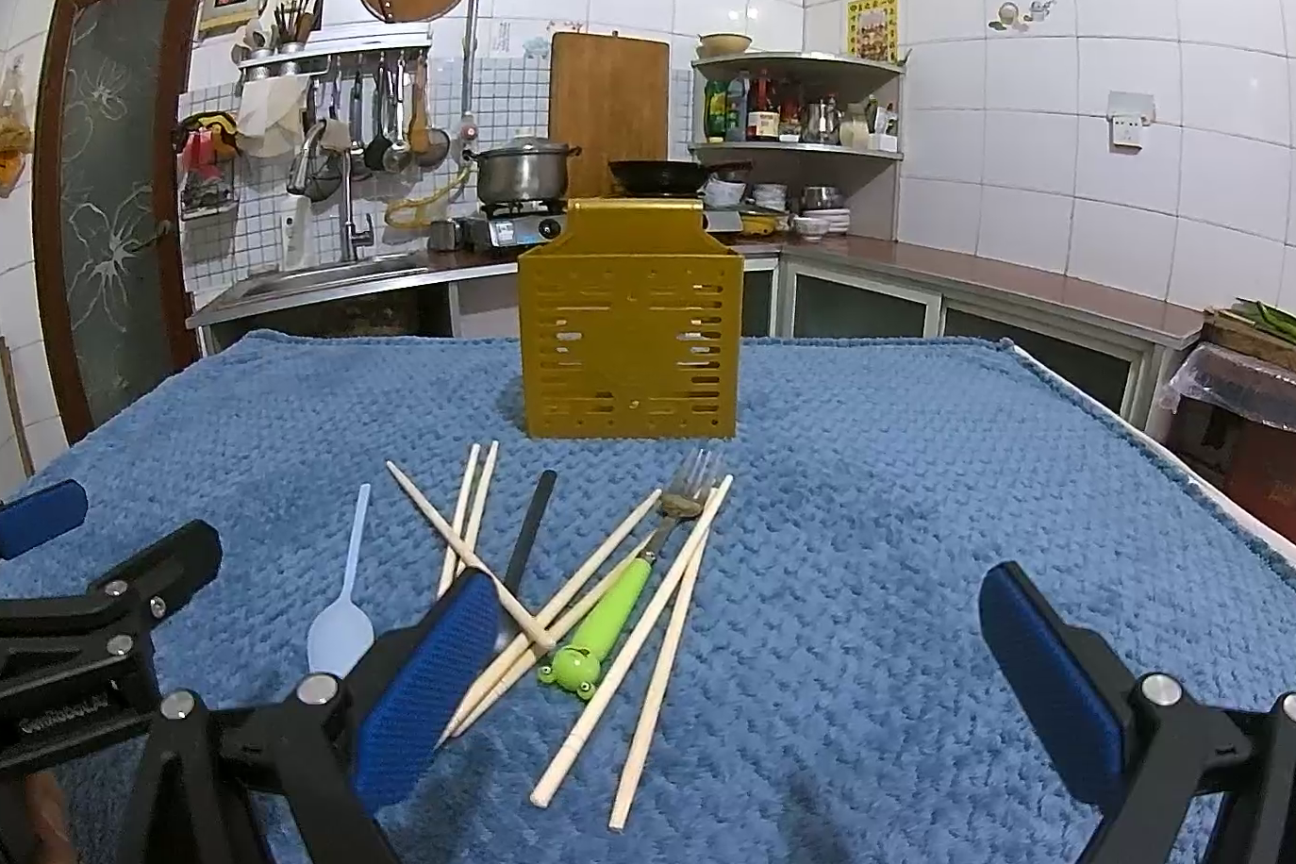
closer to camera (the green frog handle at (x=632, y=589) vs the black stick at (x=530, y=528)) - the green frog handle
object width the yellow slotted utensil holder at (x=629, y=346) - 152 millimetres
the pale blue plastic spoon at (x=344, y=608) vs the yellow slotted utensil holder at (x=629, y=346) nearer - the pale blue plastic spoon
camera-to-blue towel at (x=924, y=533) distance - 309 millimetres
3D distance between the yellow slotted utensil holder at (x=629, y=346) and the pale blue plastic spoon at (x=344, y=608) - 247 millimetres
